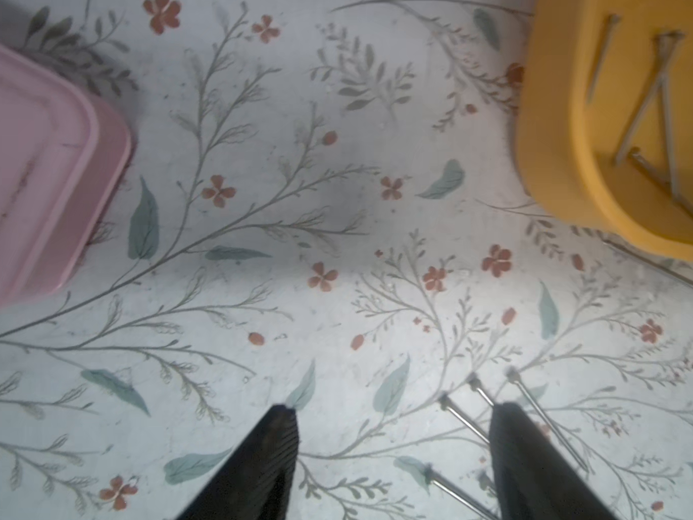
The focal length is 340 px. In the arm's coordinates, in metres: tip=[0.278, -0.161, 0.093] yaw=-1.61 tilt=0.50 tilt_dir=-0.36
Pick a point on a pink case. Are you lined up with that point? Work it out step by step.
Pink case: at (17, 147)
Spot straight below the gripper: (363, 334)
Error right in the picture ≈ -0.127 m
Error up in the picture ≈ 0.079 m
Picture right, in the arm's axes = (cos(yaw), sin(yaw)) = (cos(-1.61), sin(-1.61)) = (-0.039, -0.999)
Picture up, in the arm's axes = (-sin(yaw), cos(yaw)) = (0.999, -0.039)
Move = error right * picture right + error up * picture up = -0.127 * (-0.039, -0.999) + 0.079 * (0.999, -0.039) = (0.084, 0.124) m
New position = tip + move = (0.278, -0.161) + (0.084, 0.124) = (0.362, -0.037) m
Distance to move = sqrt(0.084^2 + 0.124^2) = 0.150 m
Lined up (within 0.02 m)? 0.150 >= 0.02, so no
